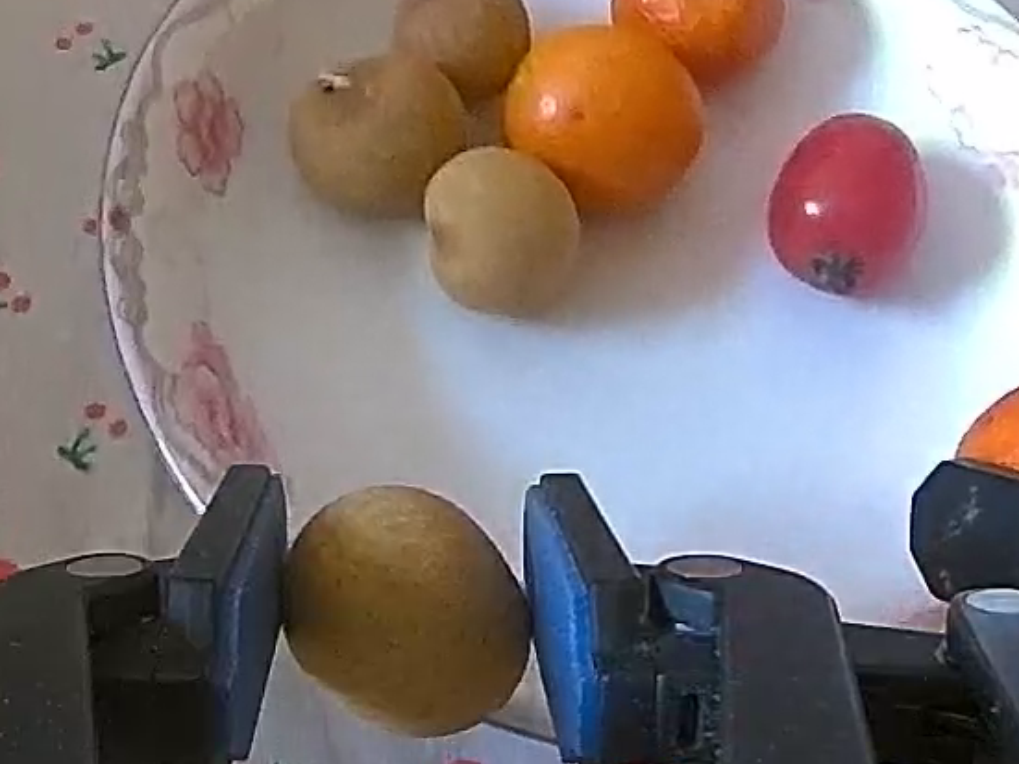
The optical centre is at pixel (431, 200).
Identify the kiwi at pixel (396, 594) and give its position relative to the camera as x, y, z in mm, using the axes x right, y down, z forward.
-2, 41, 137
